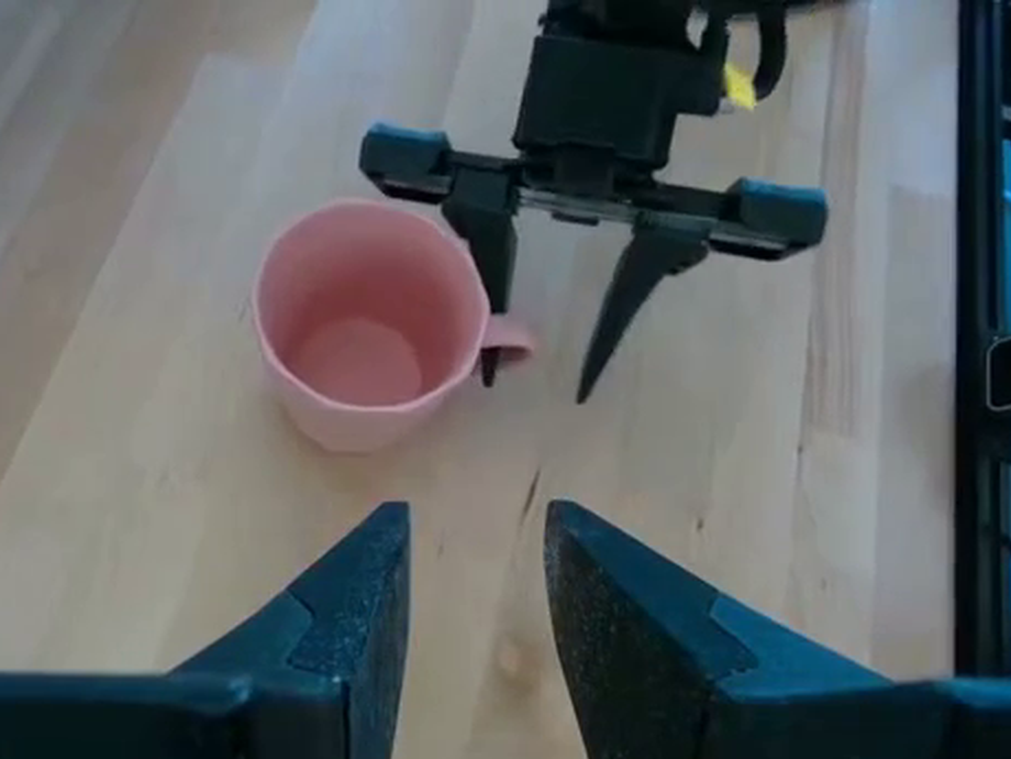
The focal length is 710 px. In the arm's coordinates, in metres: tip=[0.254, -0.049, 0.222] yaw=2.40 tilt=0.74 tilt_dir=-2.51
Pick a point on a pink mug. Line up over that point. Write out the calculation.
Pink mug: pixel (374, 322)
Spot straight below the gripper: (347, 631)
Error right in the picture ≈ 0.007 m
Error up in the picture ≈ 0.145 m
Picture right, in the arm's axes = (cos(yaw), sin(yaw)) = (cos(2.40), sin(2.40)) = (-0.737, 0.675)
Picture up, in the arm's axes = (-sin(yaw), cos(yaw)) = (-0.675, -0.737)
Move = error right × picture right + error up × picture up = 0.007 × (-0.737, 0.675) + 0.145 × (-0.675, -0.737) = (-0.103, -0.102) m
Target = tip + move = (0.254, -0.049) + (-0.103, -0.102) = (0.151, -0.151) m
Length of the move = √((-0.103)² + (-0.102)²) = 0.145 m
Already lined up (within 0.02 m)? 0.145 ≥ 0.02, so no
